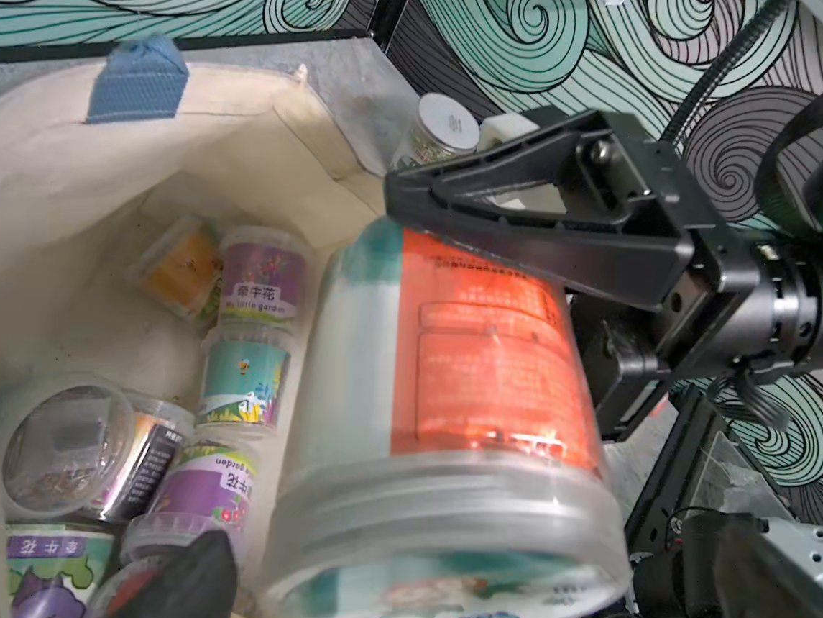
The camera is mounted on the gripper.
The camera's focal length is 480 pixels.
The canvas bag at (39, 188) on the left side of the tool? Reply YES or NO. YES
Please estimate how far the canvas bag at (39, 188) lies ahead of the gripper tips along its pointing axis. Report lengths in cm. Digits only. 13.6
